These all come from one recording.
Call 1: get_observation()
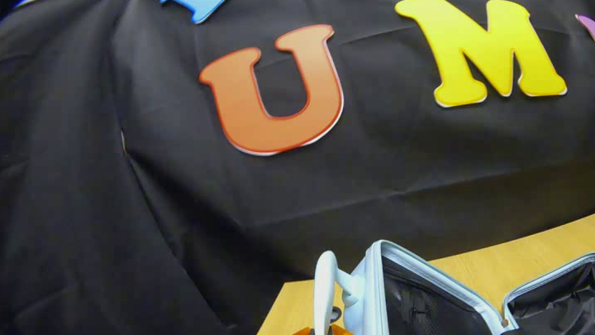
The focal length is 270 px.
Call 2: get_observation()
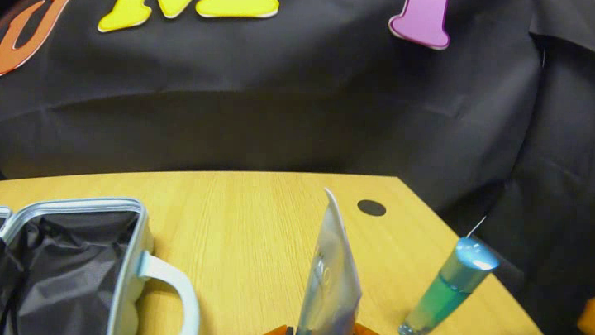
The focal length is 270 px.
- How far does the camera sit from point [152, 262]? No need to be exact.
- ~22 cm
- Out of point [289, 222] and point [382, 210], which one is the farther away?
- Point [382, 210]
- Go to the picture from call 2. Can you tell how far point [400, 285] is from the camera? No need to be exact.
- ~27 cm
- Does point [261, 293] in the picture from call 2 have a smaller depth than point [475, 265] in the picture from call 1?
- Yes
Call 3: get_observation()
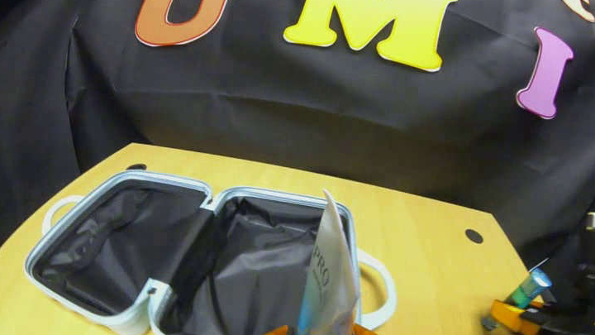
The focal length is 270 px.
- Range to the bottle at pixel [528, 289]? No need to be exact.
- ~22 cm
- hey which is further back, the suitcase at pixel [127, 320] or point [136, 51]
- Point [136, 51]
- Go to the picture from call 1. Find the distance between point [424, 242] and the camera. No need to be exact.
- ~50 cm
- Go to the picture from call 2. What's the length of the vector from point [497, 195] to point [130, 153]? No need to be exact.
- ~87 cm
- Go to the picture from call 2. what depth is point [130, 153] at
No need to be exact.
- ~46 cm
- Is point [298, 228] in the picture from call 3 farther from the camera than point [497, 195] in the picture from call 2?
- No
